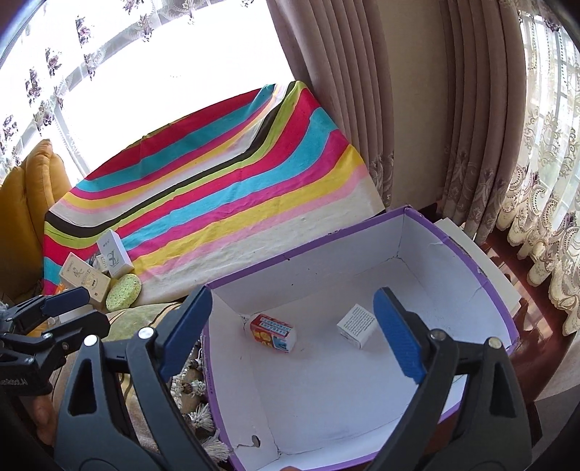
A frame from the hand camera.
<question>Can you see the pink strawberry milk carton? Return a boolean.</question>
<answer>False</answer>
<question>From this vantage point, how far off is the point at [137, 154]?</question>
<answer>62.2 centimetres</answer>
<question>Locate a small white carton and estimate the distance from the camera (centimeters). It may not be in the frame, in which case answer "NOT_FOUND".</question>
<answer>[357, 325], 25.5 centimetres</answer>
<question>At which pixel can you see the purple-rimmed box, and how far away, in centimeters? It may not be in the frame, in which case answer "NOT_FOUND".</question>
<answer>[447, 242], 22.8 centimetres</answer>
